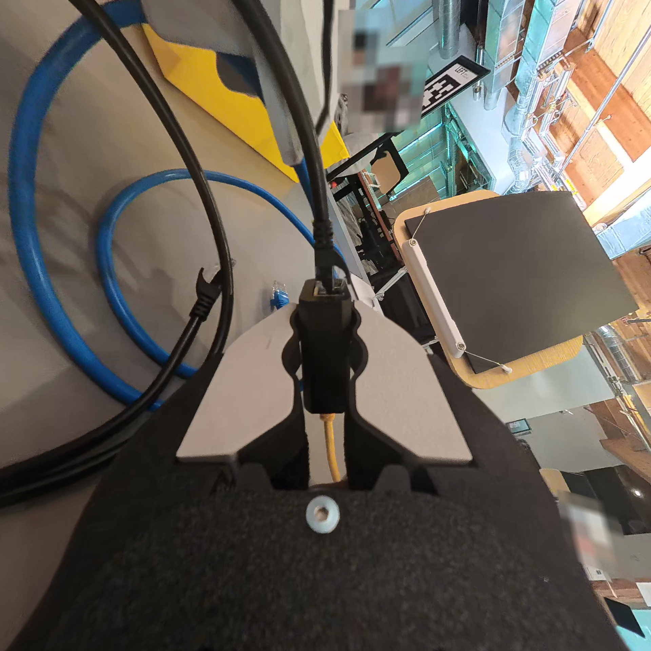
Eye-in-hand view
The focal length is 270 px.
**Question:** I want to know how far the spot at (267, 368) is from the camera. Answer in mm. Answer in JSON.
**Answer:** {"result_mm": 86}

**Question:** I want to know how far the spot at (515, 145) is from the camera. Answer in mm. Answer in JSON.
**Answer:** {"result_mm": 4229}

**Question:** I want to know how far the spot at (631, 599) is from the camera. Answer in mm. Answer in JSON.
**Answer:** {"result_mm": 3692}

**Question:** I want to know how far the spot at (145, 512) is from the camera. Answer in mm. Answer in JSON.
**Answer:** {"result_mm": 53}

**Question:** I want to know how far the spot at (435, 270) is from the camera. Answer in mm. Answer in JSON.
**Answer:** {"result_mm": 464}

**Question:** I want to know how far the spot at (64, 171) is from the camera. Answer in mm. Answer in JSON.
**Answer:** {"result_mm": 137}

